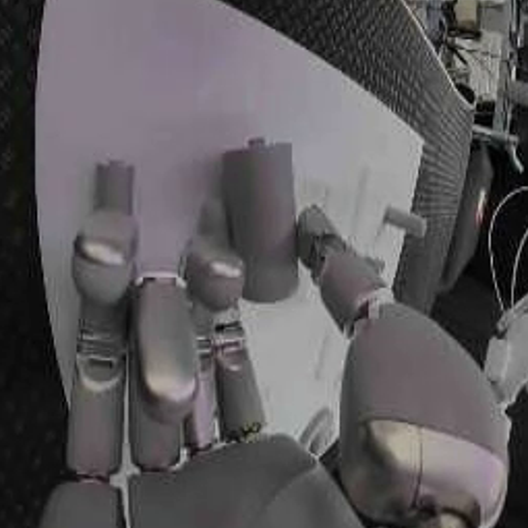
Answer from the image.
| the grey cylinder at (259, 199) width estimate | 0.03 meters. |
